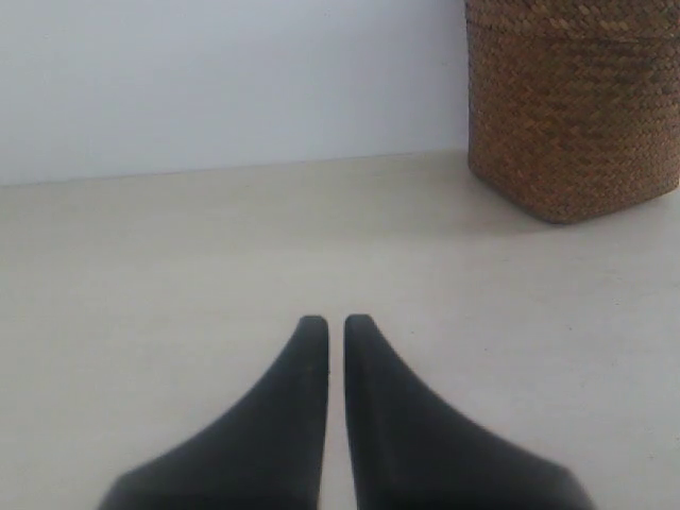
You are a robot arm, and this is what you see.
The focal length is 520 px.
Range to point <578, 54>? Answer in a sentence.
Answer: The camera sees point <578, 54> at a depth of 42 centimetres.
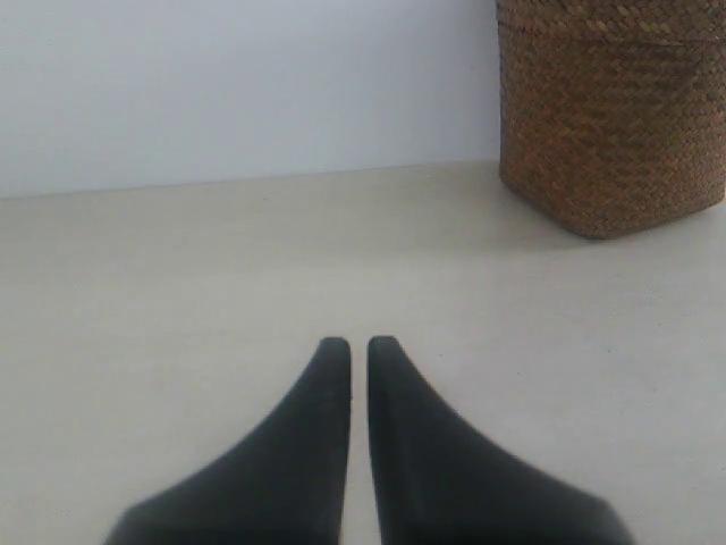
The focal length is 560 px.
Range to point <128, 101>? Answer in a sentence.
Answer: The camera sees point <128, 101> at a depth of 65 centimetres.
